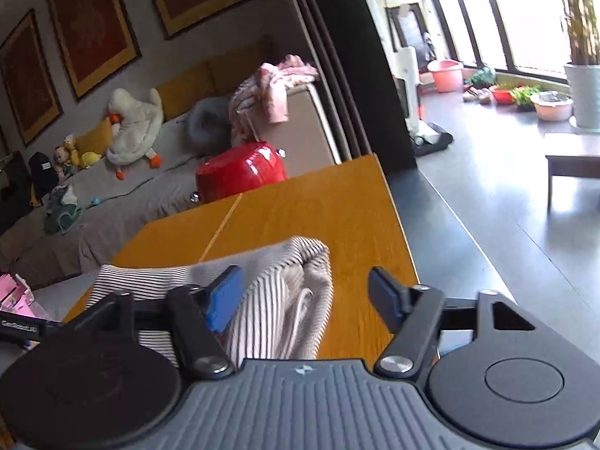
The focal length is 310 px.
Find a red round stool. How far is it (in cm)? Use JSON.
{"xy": [249, 166], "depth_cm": 80.8}
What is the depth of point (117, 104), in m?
1.83
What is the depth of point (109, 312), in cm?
7.3
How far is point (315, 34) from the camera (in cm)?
110.9
